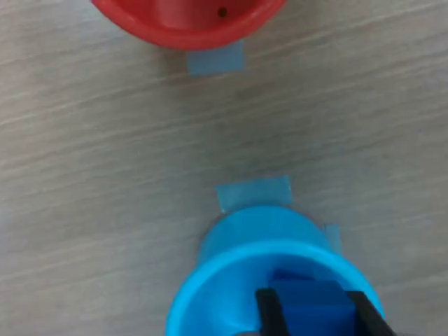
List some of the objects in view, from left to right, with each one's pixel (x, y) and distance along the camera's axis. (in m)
- red bowl: [185, 24]; 0.229 m
- blue tape piece: [229, 57]; 0.238 m
- light blue cup: [239, 256]; 0.186 m
- blue tape piece: [277, 190]; 0.256 m
- blue tape piece: [332, 232]; 0.261 m

